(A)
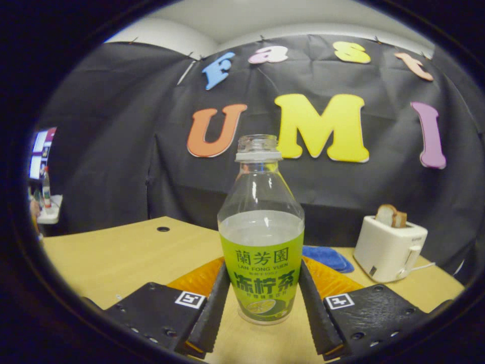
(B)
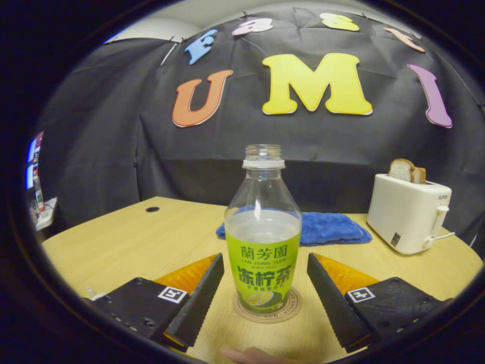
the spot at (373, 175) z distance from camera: 14 in
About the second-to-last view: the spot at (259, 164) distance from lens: 4 in
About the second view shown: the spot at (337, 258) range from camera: 10 in
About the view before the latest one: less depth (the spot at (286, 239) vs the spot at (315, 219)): The spot at (286, 239)
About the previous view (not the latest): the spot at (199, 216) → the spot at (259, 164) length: 28 in
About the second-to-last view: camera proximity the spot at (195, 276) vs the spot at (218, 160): The spot at (195, 276)
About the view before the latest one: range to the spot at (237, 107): 29 in
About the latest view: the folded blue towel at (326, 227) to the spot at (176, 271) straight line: 14 in
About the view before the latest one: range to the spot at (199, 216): 30 in
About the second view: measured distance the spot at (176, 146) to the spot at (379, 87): 34 in
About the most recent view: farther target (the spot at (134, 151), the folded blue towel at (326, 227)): The spot at (134, 151)
